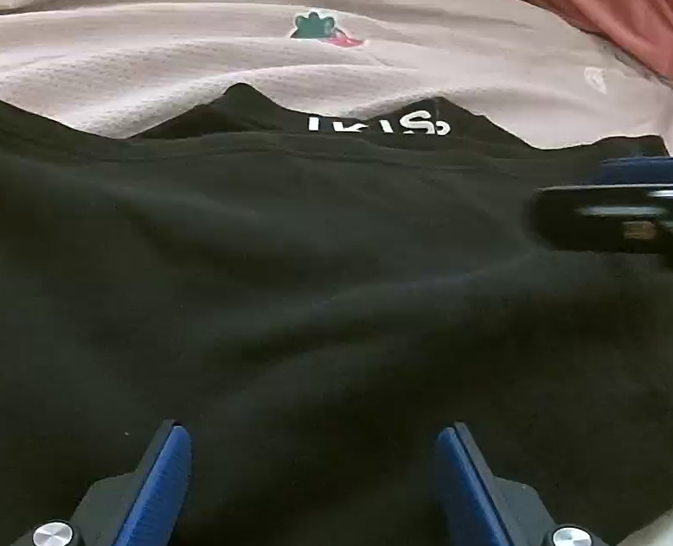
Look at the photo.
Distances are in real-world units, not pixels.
[INFO] the spot at (572, 334) ↔ the spot at (195, 348) distance: 11.6 cm
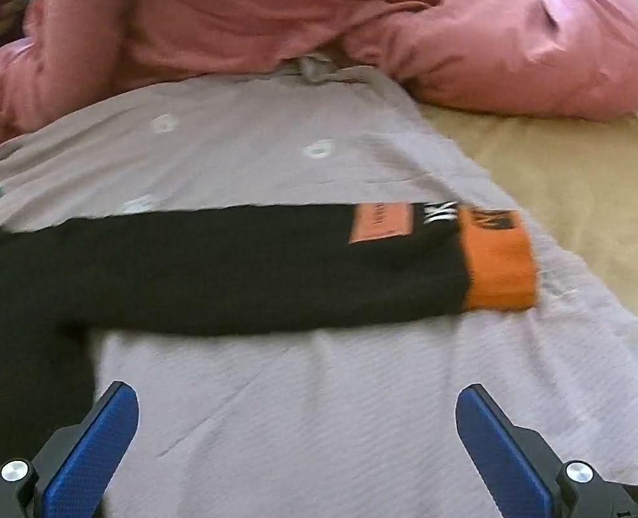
[INFO] the spot at (7, 194) ↔ the spot at (243, 206) distance: 39.1 cm
